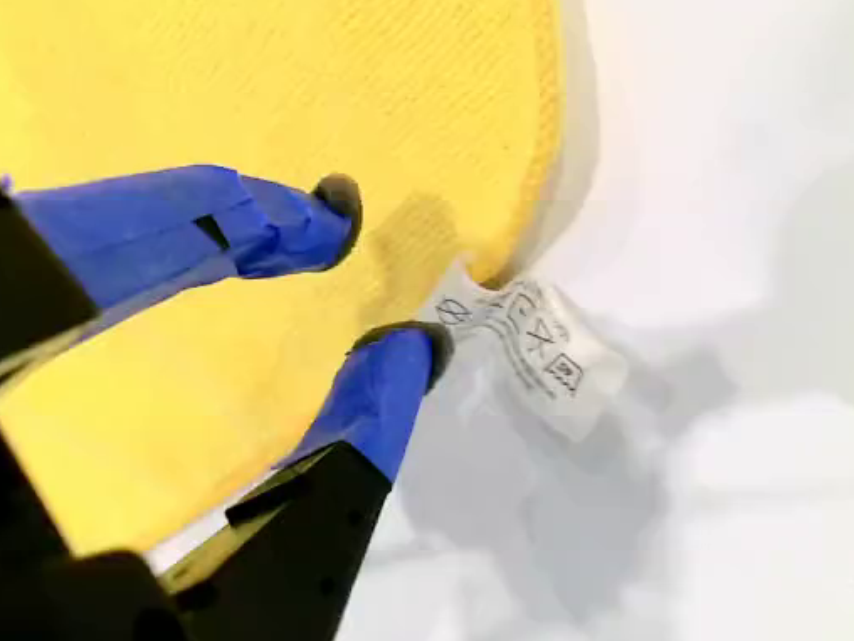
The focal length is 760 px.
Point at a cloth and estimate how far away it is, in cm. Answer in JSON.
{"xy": [288, 17], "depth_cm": 18.3}
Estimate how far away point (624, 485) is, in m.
0.169
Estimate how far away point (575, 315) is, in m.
0.167
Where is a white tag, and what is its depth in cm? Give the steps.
Pixel: (564, 372)
Edges: (449, 270), (605, 401)
Span in the image = √((605 - 449)² + (401 - 270)²) = 204 px
Real span ≈ 4.4 cm
Distance from the camera = focal length × real span / span in the image = 760 × 4.4 / 204 = 16.4 cm
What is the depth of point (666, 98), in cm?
15.2
